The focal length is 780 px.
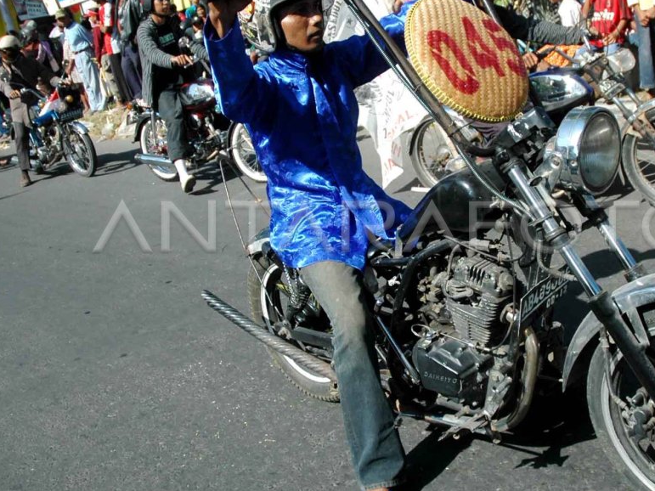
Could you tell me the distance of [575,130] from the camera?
2.25 m

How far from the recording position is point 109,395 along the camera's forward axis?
4.40m

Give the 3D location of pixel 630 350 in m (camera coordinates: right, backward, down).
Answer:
(0.91, -2.30, 0.32)

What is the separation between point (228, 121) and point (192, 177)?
0.89 meters

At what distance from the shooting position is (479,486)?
116 inches

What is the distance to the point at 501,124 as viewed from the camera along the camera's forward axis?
247 centimetres

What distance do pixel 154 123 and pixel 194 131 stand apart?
2.57ft

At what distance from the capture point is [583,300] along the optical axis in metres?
4.23

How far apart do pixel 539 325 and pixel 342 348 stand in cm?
73

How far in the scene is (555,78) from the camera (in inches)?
180

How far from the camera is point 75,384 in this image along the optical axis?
4.63m

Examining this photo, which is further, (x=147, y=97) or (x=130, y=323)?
(x=147, y=97)

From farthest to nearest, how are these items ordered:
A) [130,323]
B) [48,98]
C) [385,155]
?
[48,98] → [385,155] → [130,323]

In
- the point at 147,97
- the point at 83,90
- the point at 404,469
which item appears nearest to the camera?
the point at 404,469

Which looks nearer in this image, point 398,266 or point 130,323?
point 398,266

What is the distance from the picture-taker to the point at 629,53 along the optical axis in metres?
4.65

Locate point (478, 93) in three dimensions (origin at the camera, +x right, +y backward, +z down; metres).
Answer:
(0.46, -2.35, -0.46)

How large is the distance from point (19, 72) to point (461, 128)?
985cm

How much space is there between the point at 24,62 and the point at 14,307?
607 centimetres

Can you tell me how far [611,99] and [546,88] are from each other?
55 centimetres

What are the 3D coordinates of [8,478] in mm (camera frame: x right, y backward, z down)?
(-1460, -3773, 1070)

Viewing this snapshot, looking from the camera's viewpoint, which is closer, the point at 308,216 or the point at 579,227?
the point at 579,227

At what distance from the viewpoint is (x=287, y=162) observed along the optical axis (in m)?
3.15
